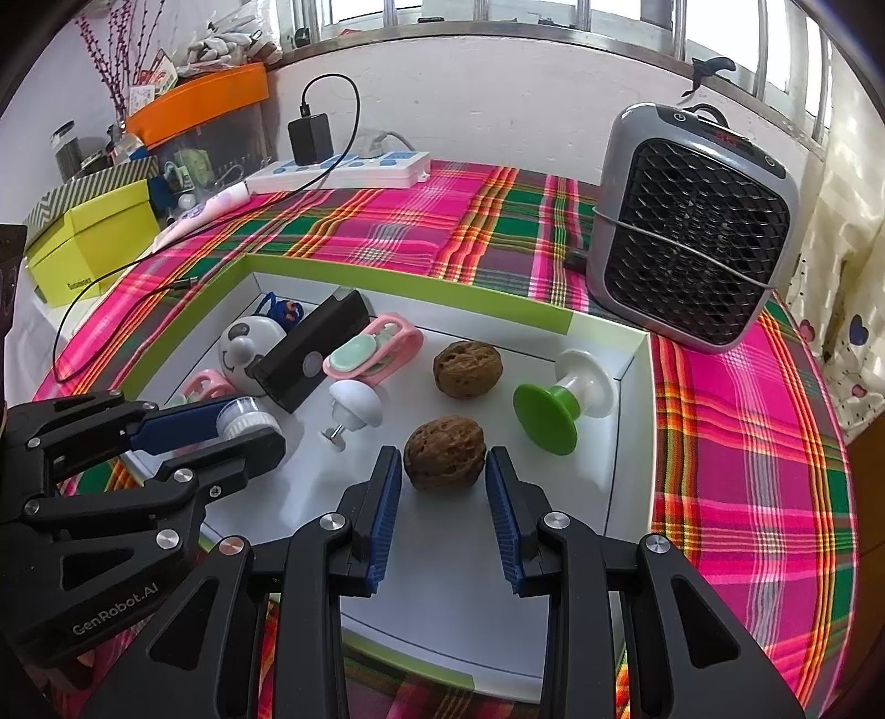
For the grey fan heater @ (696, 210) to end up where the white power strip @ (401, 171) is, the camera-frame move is 16.4 cm to the left, 13.2 cm up and 19.5 cm forward.
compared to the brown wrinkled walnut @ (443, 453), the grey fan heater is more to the right in this shot.
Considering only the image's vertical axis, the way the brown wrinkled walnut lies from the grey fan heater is down.
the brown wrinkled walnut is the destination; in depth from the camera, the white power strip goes closer
